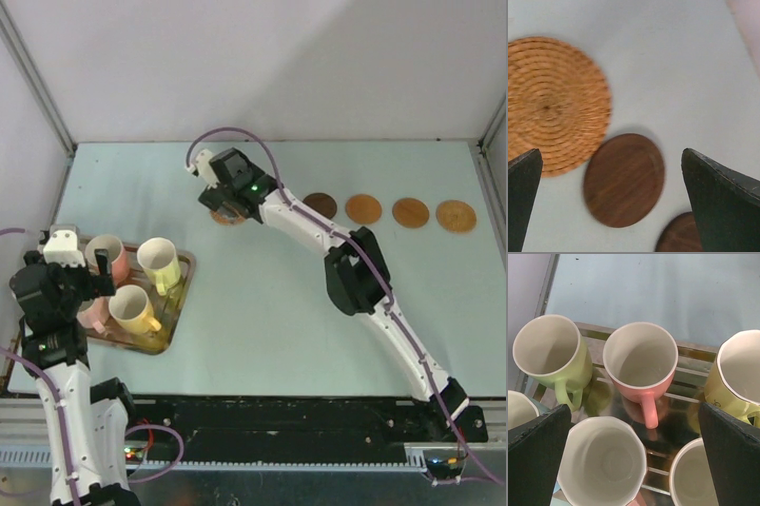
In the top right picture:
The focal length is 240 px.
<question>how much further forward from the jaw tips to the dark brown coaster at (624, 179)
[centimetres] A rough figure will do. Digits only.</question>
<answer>2</answer>
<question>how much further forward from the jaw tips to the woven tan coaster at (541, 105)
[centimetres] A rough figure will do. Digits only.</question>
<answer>5</answer>
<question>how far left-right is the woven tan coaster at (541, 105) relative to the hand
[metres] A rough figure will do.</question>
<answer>0.05 to the left</answer>
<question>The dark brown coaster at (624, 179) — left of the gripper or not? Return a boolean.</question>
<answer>false</answer>
